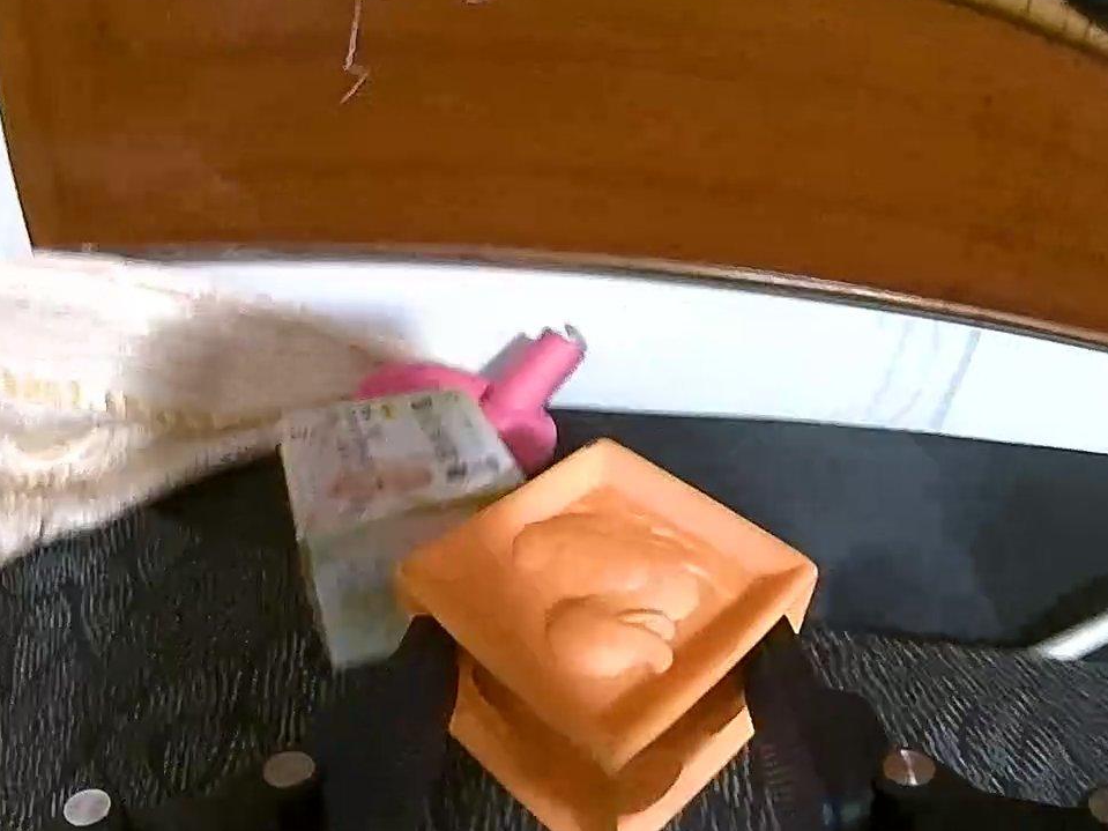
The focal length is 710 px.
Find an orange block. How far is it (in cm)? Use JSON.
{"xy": [604, 600], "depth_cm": 11.4}
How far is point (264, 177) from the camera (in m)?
0.18
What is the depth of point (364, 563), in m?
0.14
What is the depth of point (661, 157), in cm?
18.4
